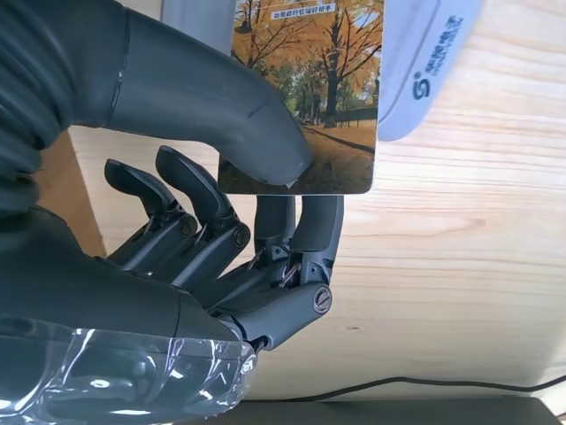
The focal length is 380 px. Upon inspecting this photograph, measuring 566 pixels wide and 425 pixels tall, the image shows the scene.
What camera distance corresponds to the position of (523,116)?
21.9 centimetres

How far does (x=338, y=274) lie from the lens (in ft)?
0.94

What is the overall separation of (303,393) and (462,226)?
8.88 inches

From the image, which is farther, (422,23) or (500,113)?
(500,113)

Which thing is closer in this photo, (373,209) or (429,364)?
(373,209)

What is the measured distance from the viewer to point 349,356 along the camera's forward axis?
1.110 feet

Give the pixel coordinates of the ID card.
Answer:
[323, 98]

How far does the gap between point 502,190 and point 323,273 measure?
177 mm

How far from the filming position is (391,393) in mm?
370

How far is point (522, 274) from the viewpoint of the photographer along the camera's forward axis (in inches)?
11.34

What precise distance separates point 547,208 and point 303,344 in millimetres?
217

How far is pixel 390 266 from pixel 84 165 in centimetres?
21.8

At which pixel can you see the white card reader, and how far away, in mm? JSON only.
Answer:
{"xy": [421, 63], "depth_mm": 173}

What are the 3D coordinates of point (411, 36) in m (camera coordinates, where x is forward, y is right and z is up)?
(0.166, 0.057, 0.078)

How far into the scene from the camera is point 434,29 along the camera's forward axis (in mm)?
166

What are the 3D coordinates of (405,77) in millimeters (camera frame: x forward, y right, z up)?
(175, 57, 63)

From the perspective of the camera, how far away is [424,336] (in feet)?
1.07

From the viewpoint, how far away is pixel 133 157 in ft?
0.78

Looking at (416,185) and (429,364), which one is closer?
(416,185)
